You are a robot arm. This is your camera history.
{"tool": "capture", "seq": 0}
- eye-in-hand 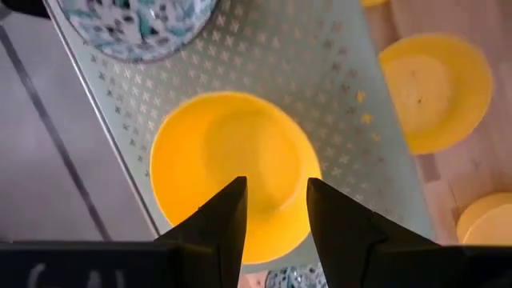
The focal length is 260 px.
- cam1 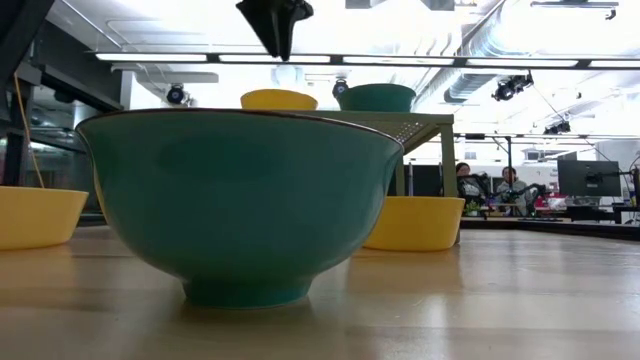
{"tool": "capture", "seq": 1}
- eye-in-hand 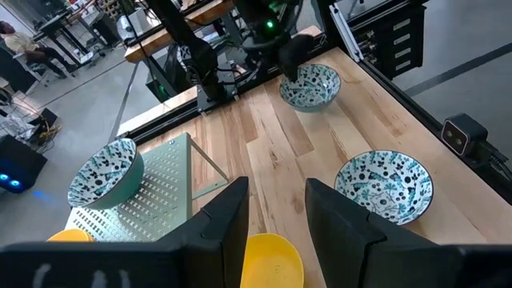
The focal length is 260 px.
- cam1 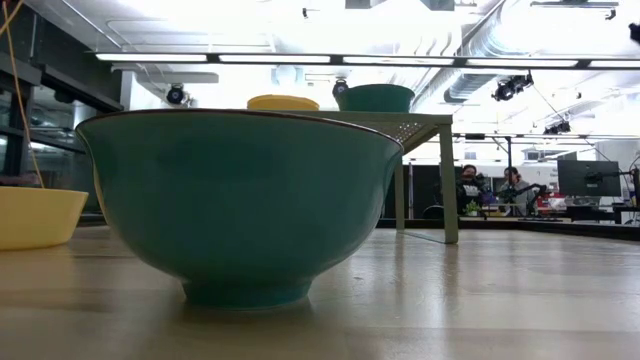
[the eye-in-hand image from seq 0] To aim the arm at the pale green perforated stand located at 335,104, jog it 4.4 cm to the right and 2.1 cm up.
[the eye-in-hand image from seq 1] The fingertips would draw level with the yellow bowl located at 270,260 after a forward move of 22.6 cm.
